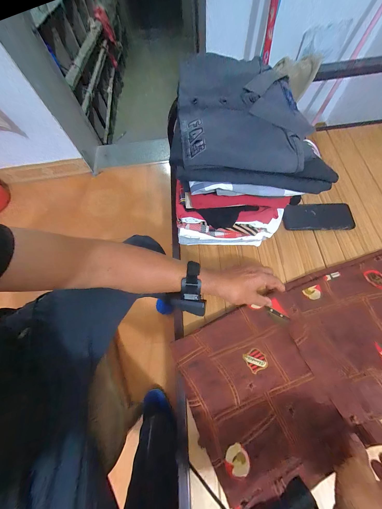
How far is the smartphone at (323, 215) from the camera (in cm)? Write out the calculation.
Edge pixels: (282, 218), (353, 217)
Actual size across the line of sight ≈ 18.3 cm
Size in the image = √((353 - 282)² + (218 - 217)²) = 71 px
Focal length ≈ 180 px
Distance from the camera = focal length · actual size / size in the image = 180 · 18.3 / 71 = 46.4 cm
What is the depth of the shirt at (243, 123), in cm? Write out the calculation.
Edge pixels: (177, 175), (338, 176)
Actual size across the line of sight ≈ 30.7 cm
Size in the image = √((338 - 177)² + (176 - 175)²) = 161 px
Distance from the camera = focal length · actual size / size in the image = 180 · 30.7 / 161 = 34.3 cm
